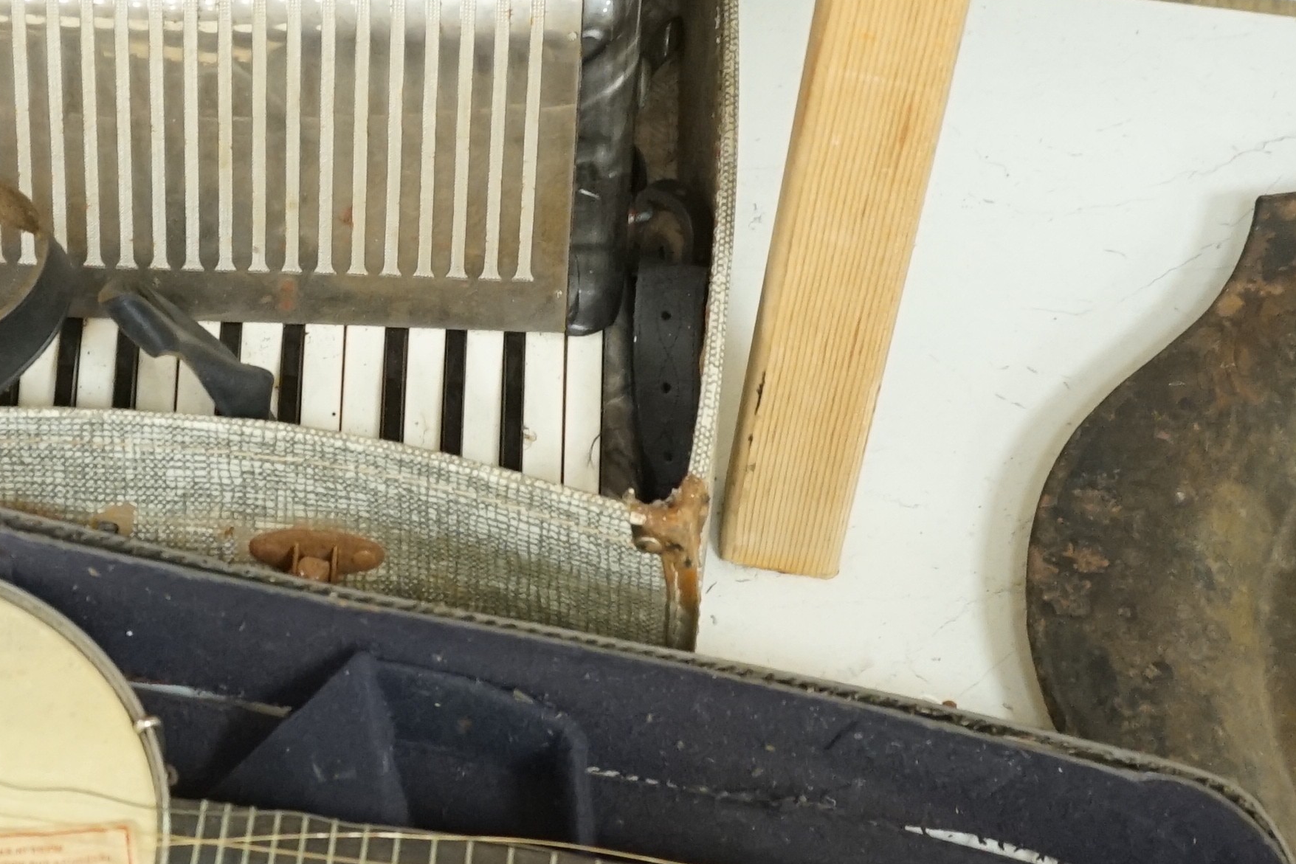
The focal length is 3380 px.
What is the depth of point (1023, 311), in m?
1.231
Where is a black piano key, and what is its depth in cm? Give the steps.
Pixel: (454, 390)
Edge pixels: (449, 453), (457, 331)
Apparent size = sqrt((457 - 449)^2 + (453 - 331)^2) = 122 px
Real size ≈ 4.1 cm
Depth = focal length * real size / apparent size = 3380 * 4.1 / 122 = 113.6 cm
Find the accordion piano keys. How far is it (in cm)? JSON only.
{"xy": [306, 367], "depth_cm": 114.7}
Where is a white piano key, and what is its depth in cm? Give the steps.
Pixel: (583, 409)
Edge pixels: (581, 488), (585, 333)
Apparent size = sqrt((585 - 581)^2 + (488 - 333)^2) = 155 px
Real size ≈ 5.2 cm
Depth = focal length * real size / apparent size = 3380 * 5.2 / 155 = 113.4 cm
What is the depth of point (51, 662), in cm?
101.9
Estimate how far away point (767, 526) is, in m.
1.143
